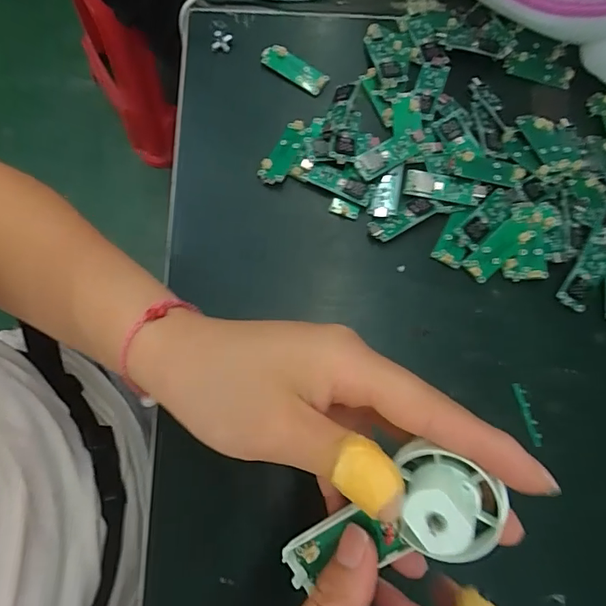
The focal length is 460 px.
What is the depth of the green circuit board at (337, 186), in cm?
31.1
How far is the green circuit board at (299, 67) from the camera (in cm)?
33.5
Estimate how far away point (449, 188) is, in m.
0.303
